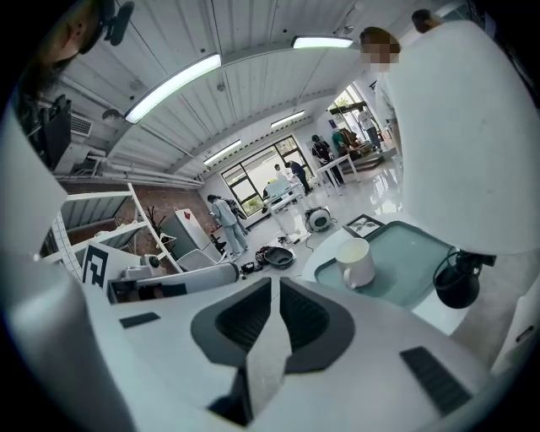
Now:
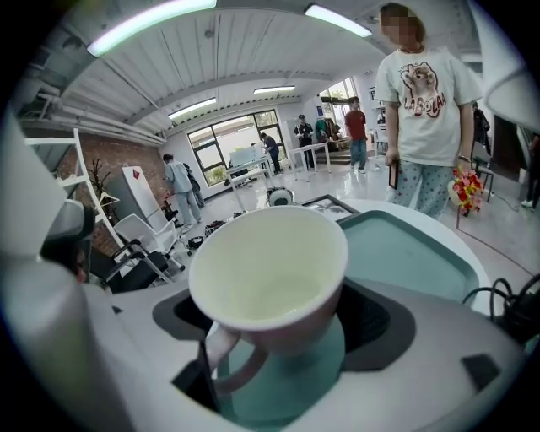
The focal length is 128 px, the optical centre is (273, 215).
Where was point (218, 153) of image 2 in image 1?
[251, 186]
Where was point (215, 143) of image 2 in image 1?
[246, 177]
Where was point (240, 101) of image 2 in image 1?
[260, 136]
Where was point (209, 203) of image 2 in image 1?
[252, 231]
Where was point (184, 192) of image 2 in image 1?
[230, 225]
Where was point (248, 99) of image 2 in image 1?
[267, 132]
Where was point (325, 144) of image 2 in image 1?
[347, 156]
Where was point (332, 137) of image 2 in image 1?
[352, 145]
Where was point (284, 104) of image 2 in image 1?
[299, 127]
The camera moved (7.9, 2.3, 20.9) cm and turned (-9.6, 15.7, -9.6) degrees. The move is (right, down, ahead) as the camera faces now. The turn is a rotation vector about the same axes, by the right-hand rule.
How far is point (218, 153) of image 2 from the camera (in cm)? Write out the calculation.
Same point in image 1: (251, 186)
Lens distortion: too large to triangulate
Estimated depth ≈ 408.8 cm
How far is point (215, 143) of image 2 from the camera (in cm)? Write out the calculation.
Same point in image 1: (246, 177)
Lens distortion: too large to triangulate
Estimated depth ≈ 391.0 cm
